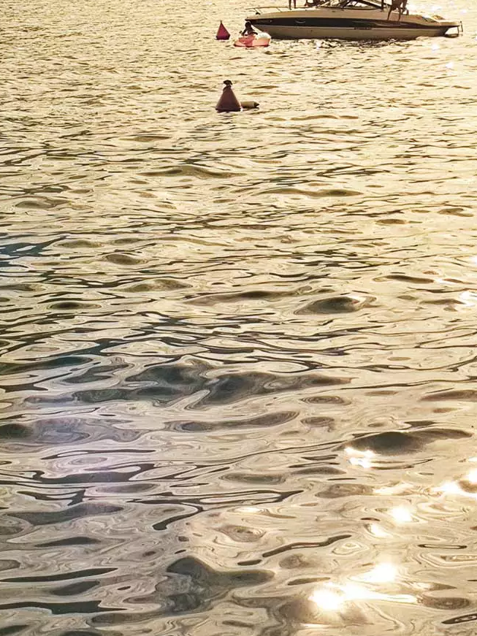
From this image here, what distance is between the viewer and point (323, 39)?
67.7 m

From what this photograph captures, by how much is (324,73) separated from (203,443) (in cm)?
4005

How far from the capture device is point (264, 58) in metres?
57.1

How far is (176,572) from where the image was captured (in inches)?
314

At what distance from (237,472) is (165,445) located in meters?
0.77

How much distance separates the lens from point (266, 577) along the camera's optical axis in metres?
7.88

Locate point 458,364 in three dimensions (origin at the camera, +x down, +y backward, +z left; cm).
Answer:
(35, -1212, -173)

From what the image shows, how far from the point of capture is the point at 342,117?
33.6 m

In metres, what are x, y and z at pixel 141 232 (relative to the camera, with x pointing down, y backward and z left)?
(-1.05, -18.58, 1.20)

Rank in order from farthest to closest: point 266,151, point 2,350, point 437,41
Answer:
point 437,41 → point 266,151 → point 2,350

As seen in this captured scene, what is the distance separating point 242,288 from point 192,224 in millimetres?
4071

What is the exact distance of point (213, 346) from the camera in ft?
42.2

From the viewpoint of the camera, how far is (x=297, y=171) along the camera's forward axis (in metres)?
24.4

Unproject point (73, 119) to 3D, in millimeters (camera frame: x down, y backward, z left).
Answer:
(-4452, -33533, 3704)

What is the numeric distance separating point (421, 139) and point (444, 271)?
13657 mm

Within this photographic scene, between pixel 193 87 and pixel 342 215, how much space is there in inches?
948

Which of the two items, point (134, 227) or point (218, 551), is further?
point (134, 227)

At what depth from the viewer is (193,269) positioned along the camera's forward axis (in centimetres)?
1619

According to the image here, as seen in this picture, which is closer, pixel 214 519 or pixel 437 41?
pixel 214 519

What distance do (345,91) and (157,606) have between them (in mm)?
34676

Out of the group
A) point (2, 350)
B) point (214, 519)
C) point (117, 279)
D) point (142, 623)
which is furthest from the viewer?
point (117, 279)

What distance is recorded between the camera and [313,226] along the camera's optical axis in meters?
19.0

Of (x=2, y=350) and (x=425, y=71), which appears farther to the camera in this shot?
(x=425, y=71)
